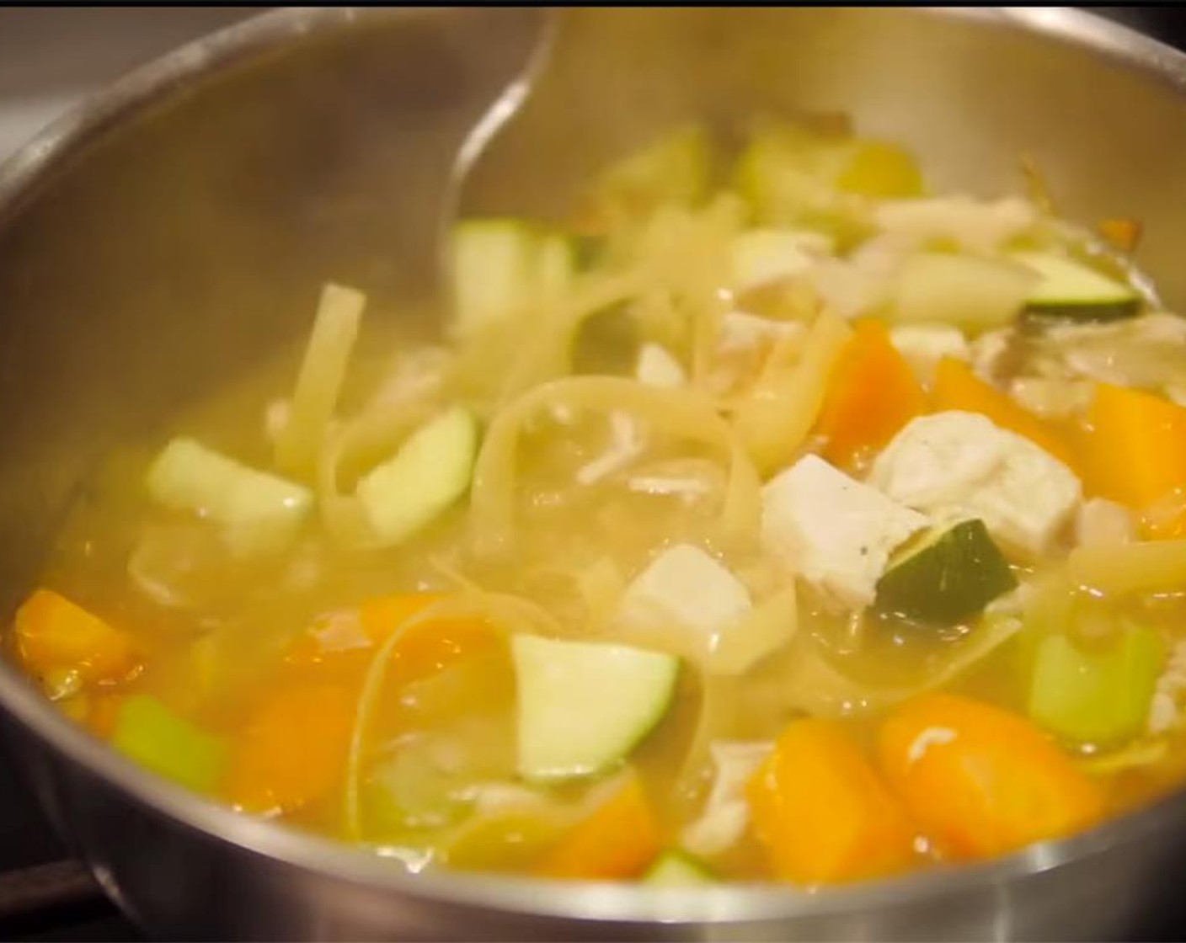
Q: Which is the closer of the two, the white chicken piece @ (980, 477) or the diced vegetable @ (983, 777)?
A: diced vegetable
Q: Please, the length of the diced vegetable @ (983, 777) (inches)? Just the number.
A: 1.1
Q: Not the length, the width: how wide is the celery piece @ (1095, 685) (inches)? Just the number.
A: 0.6
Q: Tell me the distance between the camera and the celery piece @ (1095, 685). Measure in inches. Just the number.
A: 11.8
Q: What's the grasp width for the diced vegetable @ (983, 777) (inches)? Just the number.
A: 0.7
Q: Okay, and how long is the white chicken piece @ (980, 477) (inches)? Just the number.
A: 1.1
